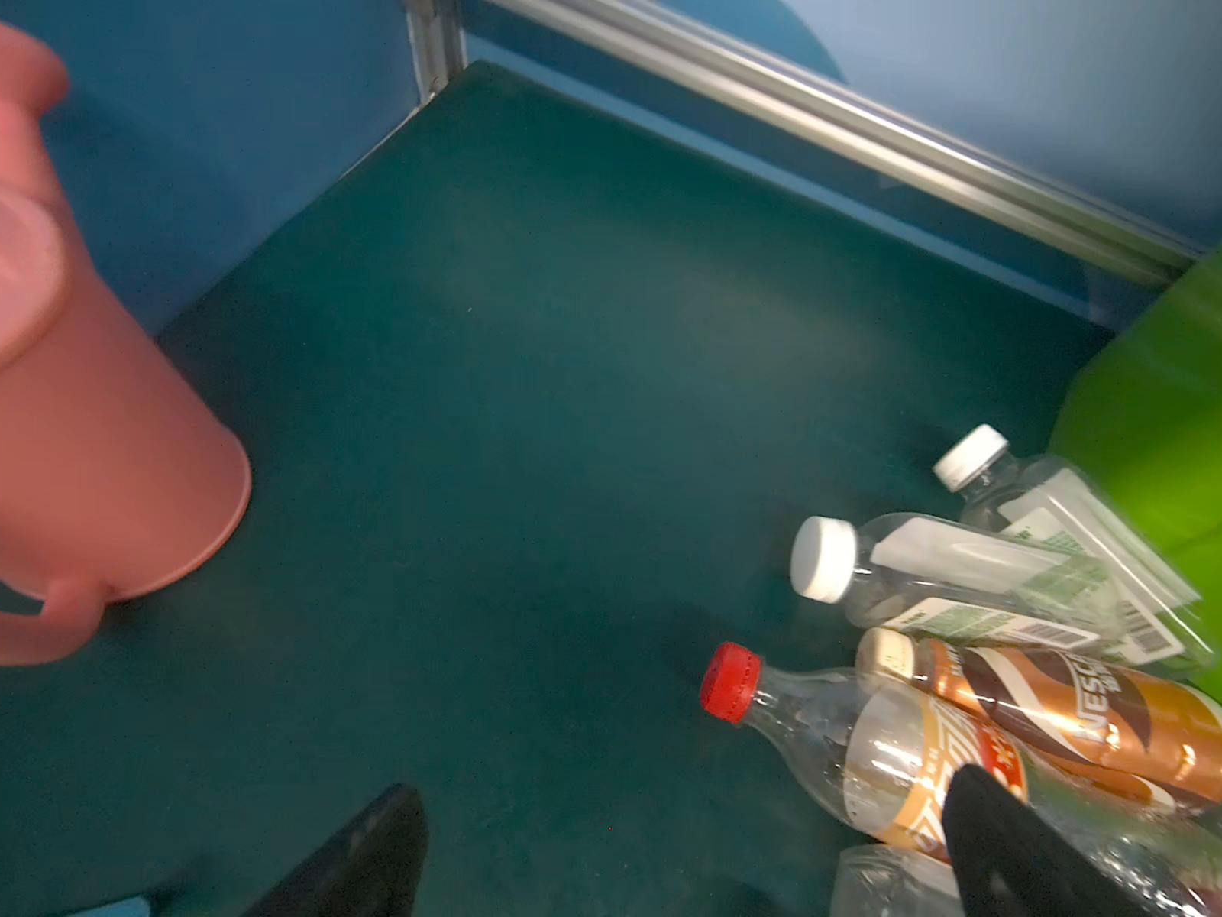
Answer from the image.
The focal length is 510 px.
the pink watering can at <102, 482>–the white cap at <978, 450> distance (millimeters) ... 393
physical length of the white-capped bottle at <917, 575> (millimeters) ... 162
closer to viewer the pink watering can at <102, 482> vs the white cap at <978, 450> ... pink watering can
